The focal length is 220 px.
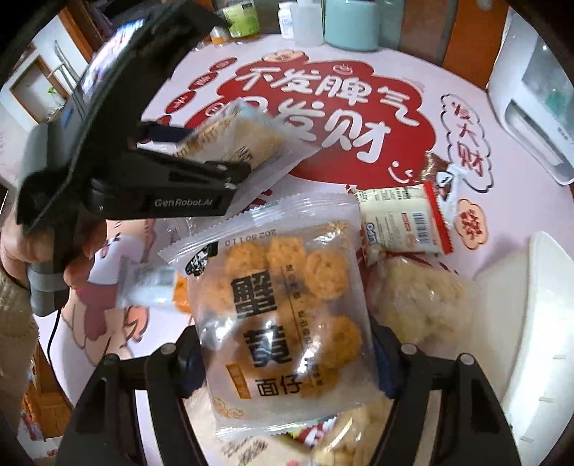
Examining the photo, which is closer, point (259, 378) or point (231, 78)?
point (259, 378)

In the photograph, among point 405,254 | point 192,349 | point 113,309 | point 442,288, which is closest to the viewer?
point 192,349

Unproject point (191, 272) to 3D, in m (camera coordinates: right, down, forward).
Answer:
(-0.046, 0.012, 0.097)

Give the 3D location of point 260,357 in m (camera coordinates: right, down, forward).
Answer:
(-0.011, 0.043, 0.078)

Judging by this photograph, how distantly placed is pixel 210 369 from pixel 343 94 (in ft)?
1.058

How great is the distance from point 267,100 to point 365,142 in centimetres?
14.5

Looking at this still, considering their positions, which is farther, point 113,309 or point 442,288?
point 113,309

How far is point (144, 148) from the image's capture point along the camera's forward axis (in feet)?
0.321

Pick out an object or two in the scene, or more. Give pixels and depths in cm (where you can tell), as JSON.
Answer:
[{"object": "pale puffed snack bag", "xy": [423, 298], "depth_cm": 12.6}, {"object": "red-edged biscuit packet", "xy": [405, 219], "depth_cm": 15.8}, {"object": "white tray", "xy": [538, 323]}]

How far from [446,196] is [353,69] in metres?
0.267

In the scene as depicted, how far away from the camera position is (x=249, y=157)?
0.590ft

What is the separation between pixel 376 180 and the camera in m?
0.190

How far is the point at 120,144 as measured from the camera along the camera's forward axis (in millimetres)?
67

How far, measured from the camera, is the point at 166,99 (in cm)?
29.3

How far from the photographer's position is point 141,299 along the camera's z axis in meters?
0.161

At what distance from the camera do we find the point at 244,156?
179 mm

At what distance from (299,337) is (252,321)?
0.063 feet

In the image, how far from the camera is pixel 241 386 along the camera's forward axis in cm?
7.5
